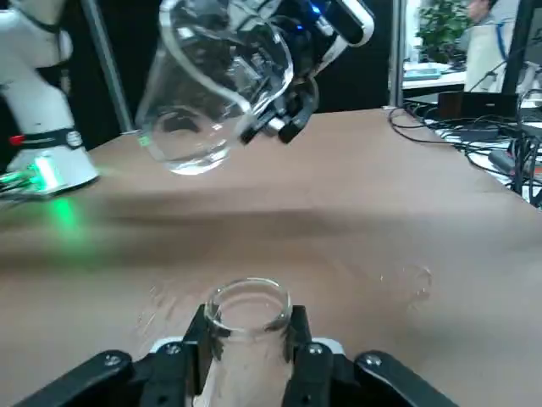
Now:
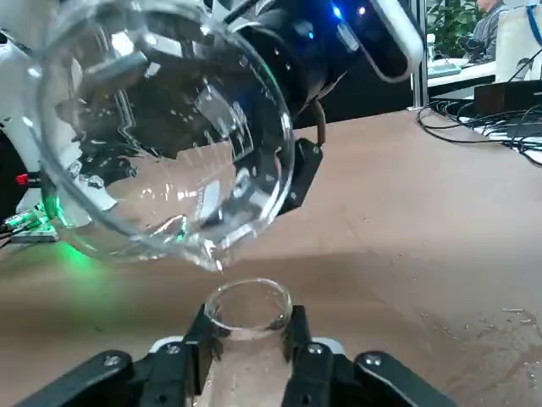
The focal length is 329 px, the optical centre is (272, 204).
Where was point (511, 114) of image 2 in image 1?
[465, 120]
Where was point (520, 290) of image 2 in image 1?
[428, 255]
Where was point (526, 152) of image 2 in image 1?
[469, 154]
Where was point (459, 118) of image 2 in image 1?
[425, 120]
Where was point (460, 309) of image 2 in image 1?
[380, 266]
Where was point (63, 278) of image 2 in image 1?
[55, 230]
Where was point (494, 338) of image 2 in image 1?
[399, 285]
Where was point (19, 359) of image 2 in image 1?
[21, 288]
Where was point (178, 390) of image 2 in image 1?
on the gripper
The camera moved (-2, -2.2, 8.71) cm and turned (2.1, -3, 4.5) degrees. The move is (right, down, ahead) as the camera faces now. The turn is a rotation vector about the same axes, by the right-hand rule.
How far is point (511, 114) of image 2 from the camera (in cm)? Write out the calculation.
Match in image 1: (465, 120)
Lens distortion: small
Corrected for the turn = (465, 120) rotated by (-2.1, 3, -4.5) degrees = (480, 114)
Parallax in x = 480 - 511 = -31 px
Pixels from centre = 480 - 272 = 208 px
Depth = (focal length * move right - pixels from centre * move ahead) / parallax = (329 * (-2) - 208 * 8.71) / (-31) = (-658 - 1811.68) / (-31) = -2469.68 / (-31) = 79.7 cm
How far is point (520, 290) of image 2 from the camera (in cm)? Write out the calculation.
Match in image 1: (428, 255)
Lens distortion: small
Corrected for the turn = (428, 255) rotated by (-2.1, 3, -4.5) degrees = (455, 255)
Parallax in x = 455 - 520 = -65 px
Pixels from centre = 455 - 272 = 183 px
Depth = (focal length * move right - pixels from centre * move ahead) / parallax = (329 * (-2) - 183 * 8.71) / (-65) = (-658 - 1593.93) / (-65) = -2251.93 / (-65) = 34.6 cm
